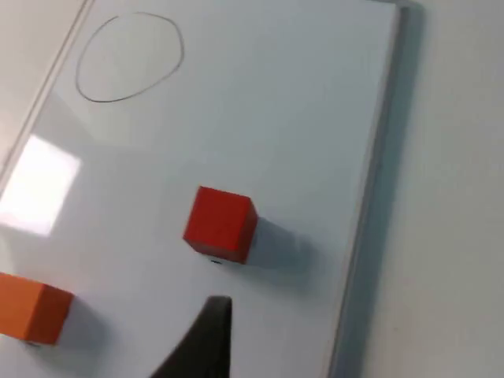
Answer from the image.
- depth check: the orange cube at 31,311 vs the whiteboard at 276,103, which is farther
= whiteboard
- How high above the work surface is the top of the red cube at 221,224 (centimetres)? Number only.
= 6.1
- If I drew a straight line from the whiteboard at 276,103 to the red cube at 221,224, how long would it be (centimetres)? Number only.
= 17.1
